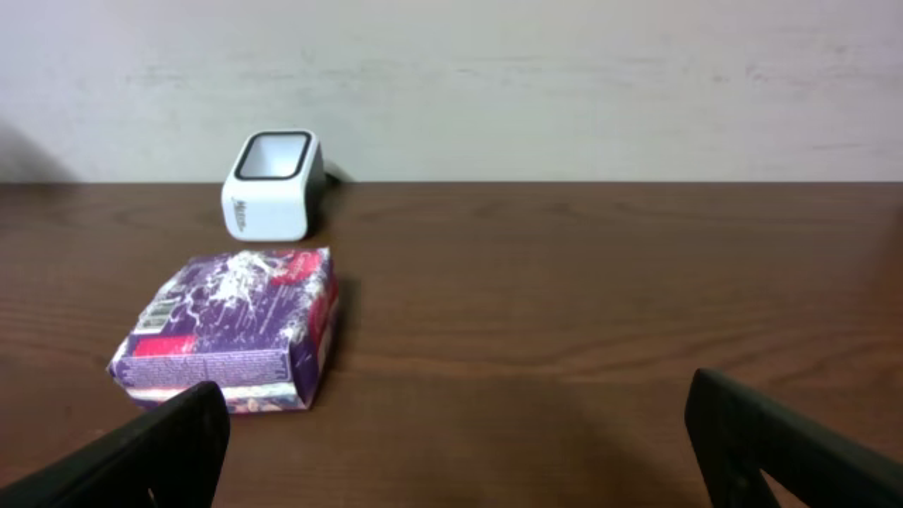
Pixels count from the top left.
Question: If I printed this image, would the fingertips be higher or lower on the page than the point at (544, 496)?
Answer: In the image, the fingertips appear higher than the point at (544, 496).

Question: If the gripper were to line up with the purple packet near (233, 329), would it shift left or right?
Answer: To reach the purple packet near (233, 329), the hand has to go left.

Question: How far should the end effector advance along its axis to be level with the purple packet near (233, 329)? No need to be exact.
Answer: In the gripper's forward direction, the gap from the tips to the purple packet near (233, 329) measures 6 in.

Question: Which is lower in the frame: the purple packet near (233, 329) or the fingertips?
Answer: In the frame, the fingertips appear lower than the purple packet near (233, 329).

